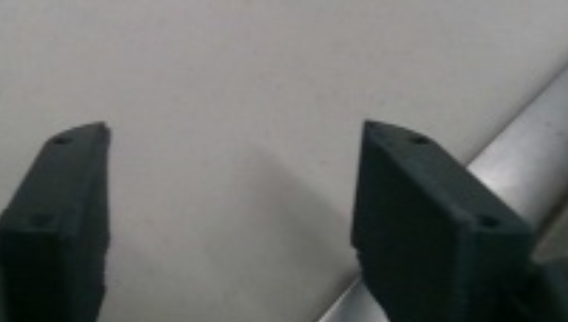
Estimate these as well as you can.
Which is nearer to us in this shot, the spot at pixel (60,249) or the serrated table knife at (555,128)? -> Looks like the spot at pixel (60,249).
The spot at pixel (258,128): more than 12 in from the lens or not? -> No
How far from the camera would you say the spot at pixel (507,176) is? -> 0.137 m, roughly.
